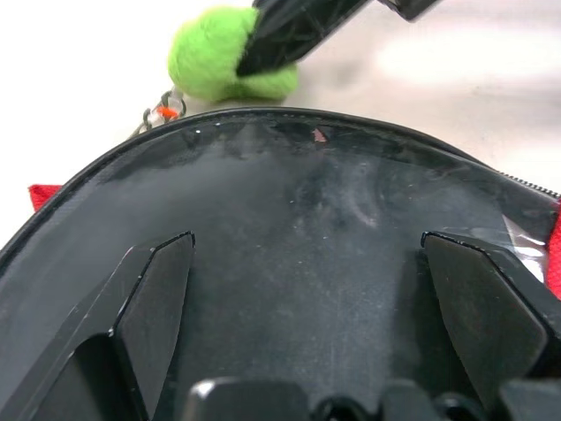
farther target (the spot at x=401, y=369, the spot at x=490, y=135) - The spot at x=490, y=135.
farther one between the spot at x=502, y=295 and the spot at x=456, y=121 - The spot at x=456, y=121.
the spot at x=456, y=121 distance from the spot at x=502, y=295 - 0.124 m.
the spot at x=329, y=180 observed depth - 0.128 m.
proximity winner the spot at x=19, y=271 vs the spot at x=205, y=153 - The spot at x=19, y=271.
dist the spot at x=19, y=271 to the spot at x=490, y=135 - 0.193 m.
